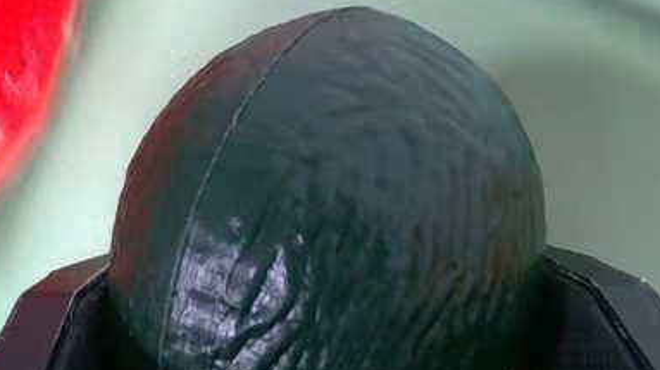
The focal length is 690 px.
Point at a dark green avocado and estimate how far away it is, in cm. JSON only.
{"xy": [328, 245], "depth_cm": 6.5}
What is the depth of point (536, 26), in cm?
12.4
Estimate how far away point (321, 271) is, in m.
0.065
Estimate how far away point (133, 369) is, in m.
0.072
